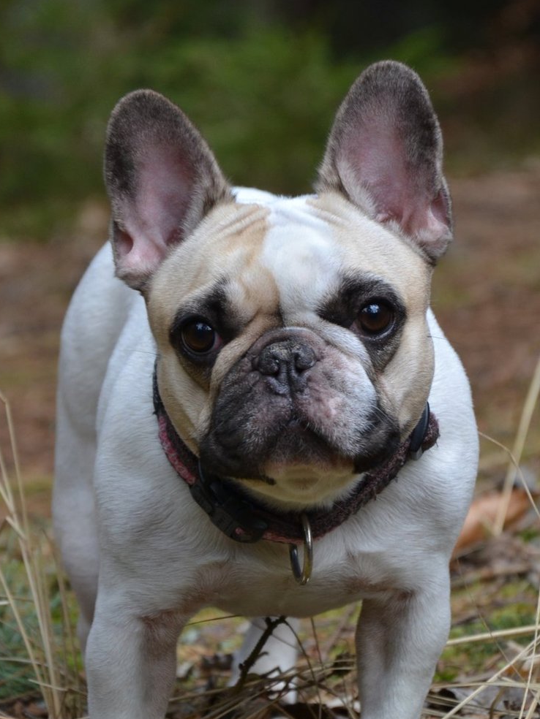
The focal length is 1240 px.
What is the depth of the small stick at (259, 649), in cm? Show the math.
Edge pixels: (283, 618), (235, 690)
Actual size: about 22.6 cm
Size in pixels = sqrt((283 - 235)^2 + (690 - 618)^2) = 87 px
Distance from the camera = focal length * actual size / size in pixels = 1240 * 22.6 / 87 = 322.1 cm
